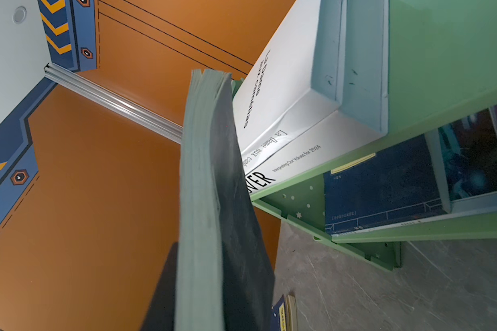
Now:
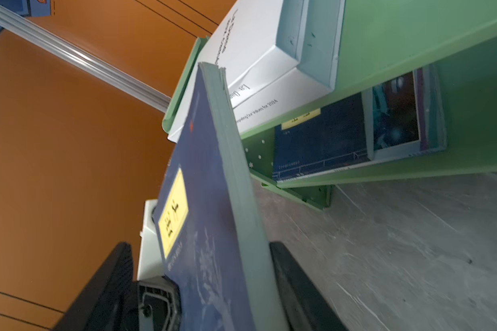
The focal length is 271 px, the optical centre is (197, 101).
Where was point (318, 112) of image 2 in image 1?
[372, 155]
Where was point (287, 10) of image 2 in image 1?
[321, 49]
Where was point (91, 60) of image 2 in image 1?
[133, 108]
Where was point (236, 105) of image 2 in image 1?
[274, 152]
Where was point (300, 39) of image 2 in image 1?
[340, 78]
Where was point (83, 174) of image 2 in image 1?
[125, 223]
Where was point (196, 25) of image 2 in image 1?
[232, 67]
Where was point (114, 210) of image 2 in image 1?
[156, 262]
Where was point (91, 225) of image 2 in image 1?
[132, 277]
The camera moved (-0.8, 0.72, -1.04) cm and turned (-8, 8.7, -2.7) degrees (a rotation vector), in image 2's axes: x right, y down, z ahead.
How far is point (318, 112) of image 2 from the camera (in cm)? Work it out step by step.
In image 1: (372, 155)
Lens distortion: small
With the camera's turn undone = (372, 155) rotated by (8, -8.7, 2.7) degrees = (314, 120)
Shift in y = 120 - 112 = 8 px, too small to triangulate
Estimated depth ≈ 43.9 cm
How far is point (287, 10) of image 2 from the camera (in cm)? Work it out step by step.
In image 1: (321, 49)
Lens distortion: small, but non-square pixels can throw off triangulation
Estimated depth ≈ 22.5 cm
